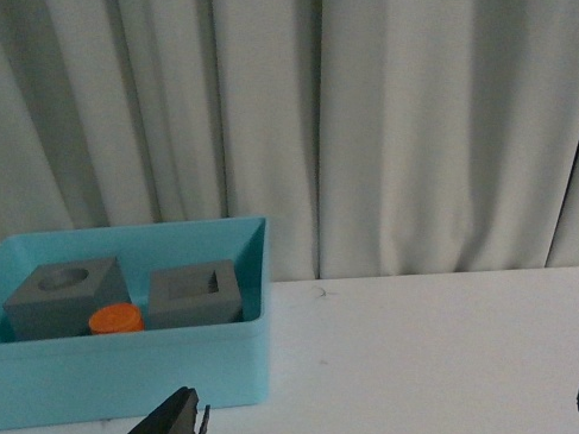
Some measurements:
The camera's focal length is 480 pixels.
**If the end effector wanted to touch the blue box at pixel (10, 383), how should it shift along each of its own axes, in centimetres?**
left: 28.5; down: 20.5; forward: 23.0

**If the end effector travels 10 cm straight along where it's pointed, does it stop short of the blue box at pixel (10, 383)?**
Yes

